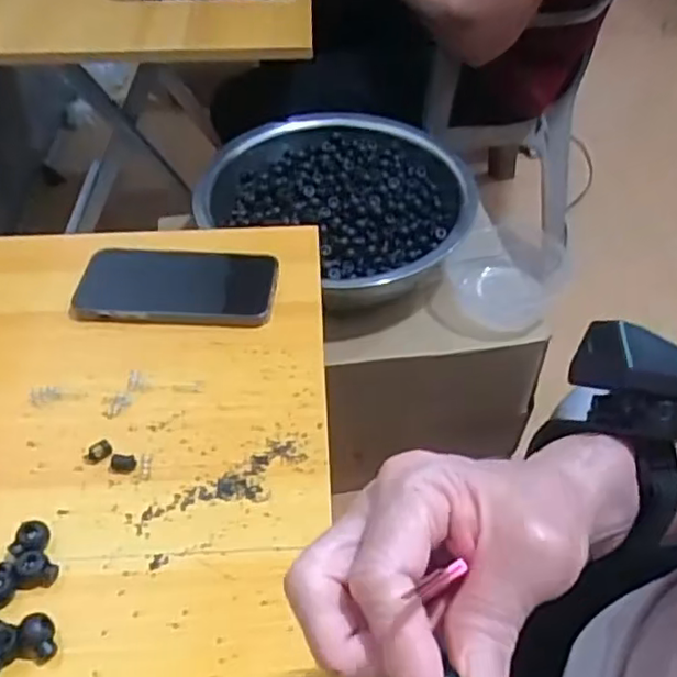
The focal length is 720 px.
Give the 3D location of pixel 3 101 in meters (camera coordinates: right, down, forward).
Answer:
(-0.735, -0.520, 1.577)

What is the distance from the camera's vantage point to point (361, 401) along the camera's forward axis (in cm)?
84.1

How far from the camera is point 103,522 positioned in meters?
0.416

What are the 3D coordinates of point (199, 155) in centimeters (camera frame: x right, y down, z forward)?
(-32.1, -42.3, 165.7)

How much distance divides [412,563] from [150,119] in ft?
5.125

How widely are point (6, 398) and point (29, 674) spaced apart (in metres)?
0.189

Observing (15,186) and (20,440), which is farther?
(15,186)

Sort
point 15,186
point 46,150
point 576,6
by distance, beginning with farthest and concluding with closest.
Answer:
point 46,150, point 15,186, point 576,6

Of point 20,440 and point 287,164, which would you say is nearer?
point 20,440

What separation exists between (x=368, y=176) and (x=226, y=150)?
7.35 inches

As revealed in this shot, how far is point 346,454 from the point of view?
0.906 metres

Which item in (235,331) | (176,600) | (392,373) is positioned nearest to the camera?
(176,600)

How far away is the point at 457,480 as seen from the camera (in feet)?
0.789

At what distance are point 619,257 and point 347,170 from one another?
874 mm

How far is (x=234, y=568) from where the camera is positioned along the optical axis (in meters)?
0.396

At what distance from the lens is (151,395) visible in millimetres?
482

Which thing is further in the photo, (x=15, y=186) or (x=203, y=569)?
(x=15, y=186)

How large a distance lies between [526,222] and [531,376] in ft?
2.408

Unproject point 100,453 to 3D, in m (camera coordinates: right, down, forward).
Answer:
(-0.148, 0.072, 0.447)

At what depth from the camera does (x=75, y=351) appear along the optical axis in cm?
51.3

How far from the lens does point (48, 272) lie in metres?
0.570

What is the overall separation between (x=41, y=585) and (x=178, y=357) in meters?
0.176

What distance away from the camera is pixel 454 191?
3.029 feet
